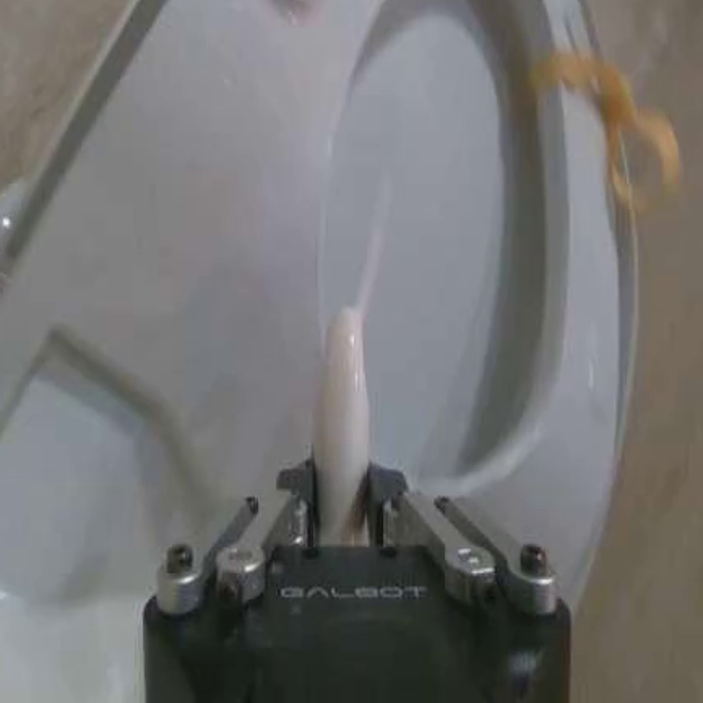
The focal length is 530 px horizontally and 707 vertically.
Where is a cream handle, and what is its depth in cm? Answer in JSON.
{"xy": [345, 387], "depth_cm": 18.7}
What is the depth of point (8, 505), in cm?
22.9
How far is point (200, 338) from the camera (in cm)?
23.9
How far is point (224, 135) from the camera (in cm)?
22.4
